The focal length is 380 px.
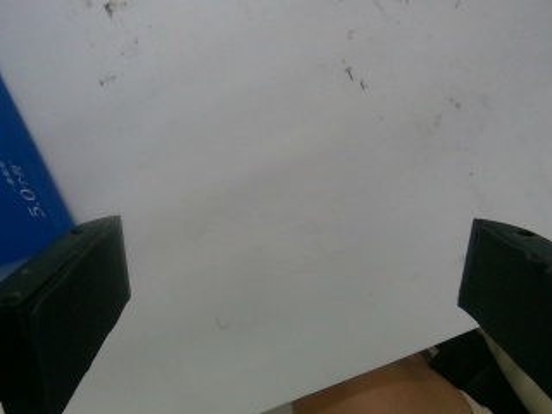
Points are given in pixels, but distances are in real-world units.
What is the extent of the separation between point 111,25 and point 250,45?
8.5 centimetres

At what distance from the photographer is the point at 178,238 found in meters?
0.224

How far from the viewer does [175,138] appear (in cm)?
22.0

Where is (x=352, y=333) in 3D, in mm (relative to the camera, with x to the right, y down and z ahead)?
(45, 75, 225)

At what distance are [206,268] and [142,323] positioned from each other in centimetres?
5.5

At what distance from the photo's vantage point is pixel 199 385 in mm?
231

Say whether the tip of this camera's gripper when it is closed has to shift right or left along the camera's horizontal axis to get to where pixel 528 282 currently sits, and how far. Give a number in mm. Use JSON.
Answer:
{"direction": "right", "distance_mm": 47}

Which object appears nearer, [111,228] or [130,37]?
[111,228]

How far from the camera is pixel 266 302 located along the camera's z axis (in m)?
0.225

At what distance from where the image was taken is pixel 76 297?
72mm

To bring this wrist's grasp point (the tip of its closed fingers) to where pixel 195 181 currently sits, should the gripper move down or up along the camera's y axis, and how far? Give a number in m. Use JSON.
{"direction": "up", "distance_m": 0.022}

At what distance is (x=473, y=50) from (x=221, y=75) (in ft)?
0.458

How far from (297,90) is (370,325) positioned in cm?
14.3

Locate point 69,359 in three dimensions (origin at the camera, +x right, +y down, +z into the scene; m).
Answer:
(-0.040, 0.029, 0.069)

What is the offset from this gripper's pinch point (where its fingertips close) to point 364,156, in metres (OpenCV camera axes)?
(0.047, -0.037, 0.102)

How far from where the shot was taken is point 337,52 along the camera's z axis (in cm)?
21.2

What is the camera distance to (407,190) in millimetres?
217

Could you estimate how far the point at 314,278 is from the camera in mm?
223

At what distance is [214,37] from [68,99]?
0.097 metres

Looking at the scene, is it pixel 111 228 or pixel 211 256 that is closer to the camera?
pixel 111 228

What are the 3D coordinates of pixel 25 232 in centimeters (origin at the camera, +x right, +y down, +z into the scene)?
(-12.9, 1.3, 18.4)

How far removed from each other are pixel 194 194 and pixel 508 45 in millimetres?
192

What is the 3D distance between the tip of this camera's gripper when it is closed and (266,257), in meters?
0.112

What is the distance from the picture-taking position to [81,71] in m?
0.219
